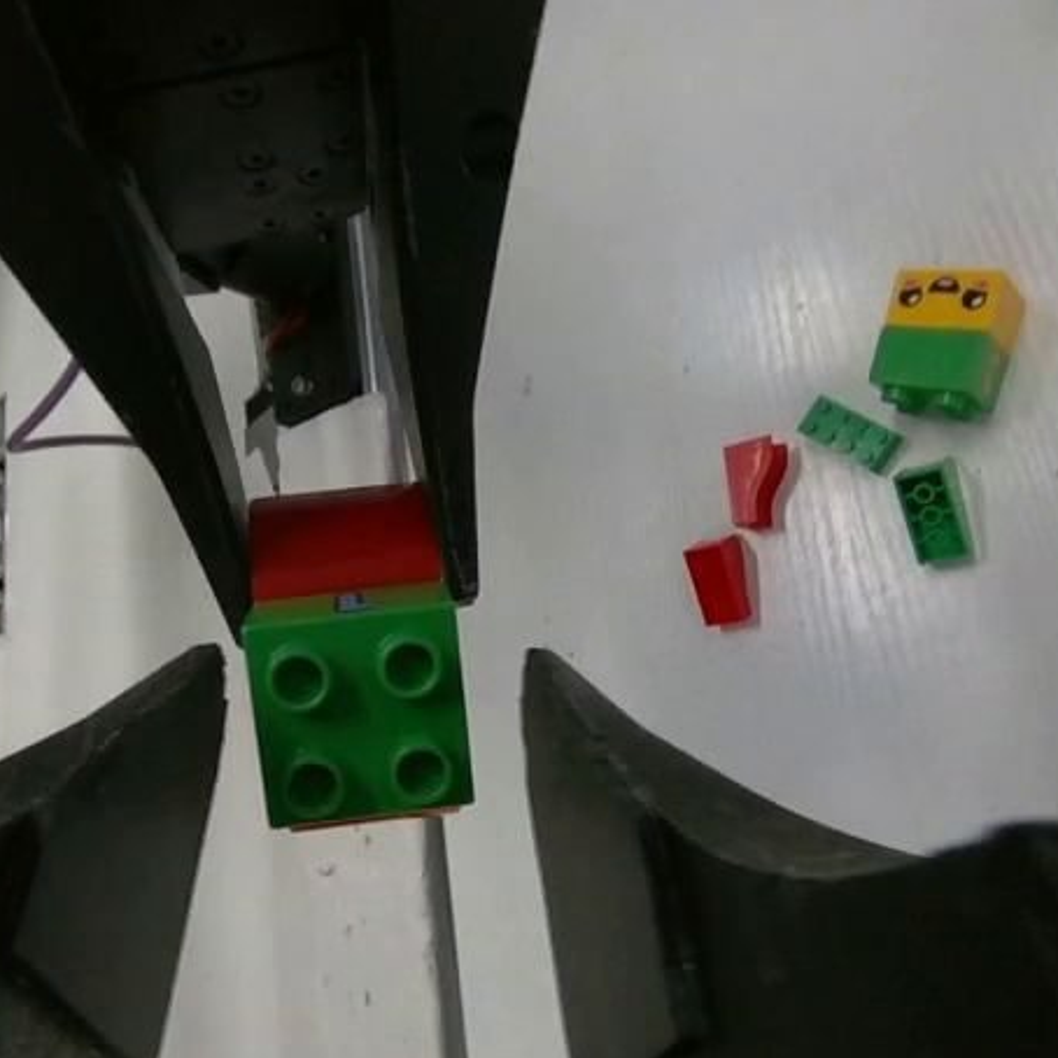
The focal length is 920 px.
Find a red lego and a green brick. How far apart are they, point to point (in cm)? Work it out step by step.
Red lego: pixel (718, 560), depth ≈ 35.0 cm
Green brick: pixel (355, 674), depth ≈ 13.4 cm
Offset across the image ≈ 12.9 cm
Depth offset = 35.0 - 13.4 = 21.6 cm
Distance = sqrt(offset across the image^2 + depth offset^2) = sqrt(12.9^2 + 21.6^2) = 25.2 cm
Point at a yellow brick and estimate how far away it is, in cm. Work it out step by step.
Pixel: (930, 297)
Edge pixels: (896, 286), (1021, 316)
Apparent size = sqrt((1021 - 896)^2 + (316 - 286)^2) = 129 px
True size ≈ 4.0 cm
Distance from the camera = focal length * true size / apparent size = 920 * 4.0 / 129 = 28.5 cm
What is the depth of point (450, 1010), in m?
0.436
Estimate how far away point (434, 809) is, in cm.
13.6
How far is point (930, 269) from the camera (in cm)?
29.4
